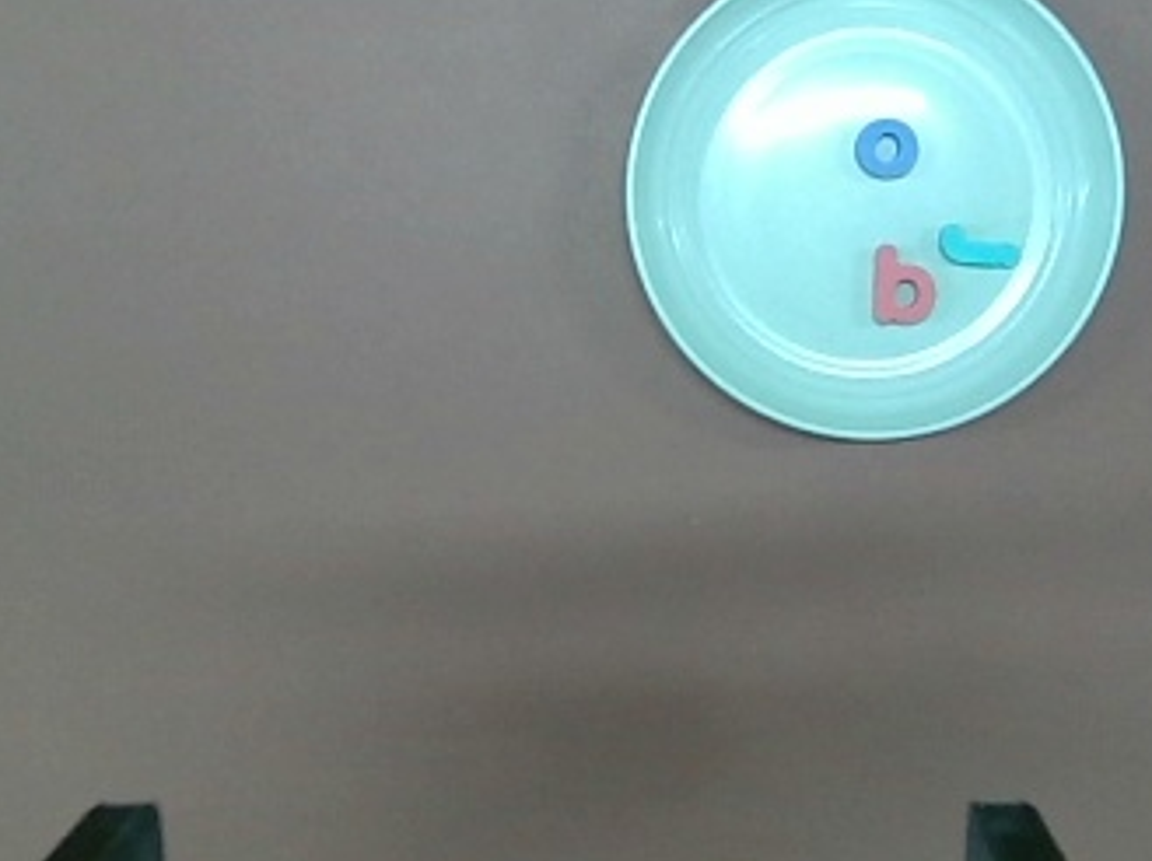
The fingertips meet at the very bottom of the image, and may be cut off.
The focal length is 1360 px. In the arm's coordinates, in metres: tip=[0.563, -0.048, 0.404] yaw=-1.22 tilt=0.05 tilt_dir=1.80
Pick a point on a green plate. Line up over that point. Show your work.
Green plate: pixel (873, 155)
Going straight down, the gripper lands at: (682, 387)
Offset right in the image: about 0.081 m
Offset up in the image: about 0.095 m
Image right, in the arm's axes = (cos(yaw), sin(yaw)) = (cos(-1.22), sin(-1.22)) = (0.344, -0.939)
Image up, in the arm's axes = (-sin(yaw), cos(yaw)) = (0.939, 0.344)
Move = offset right * image right + offset up * image up = 0.081 * (0.344, -0.939) + 0.095 * (0.939, 0.344) = (0.117, -0.043) m
Target = tip + move = (0.563, -0.048) + (0.117, -0.043) = (0.680, -0.091) m
Distance to move = sqrt(0.117^2 + (-0.043)^2) = 0.125 m
Lined up before moving (within 0.02 m)? 0.125 >= 0.02, so no
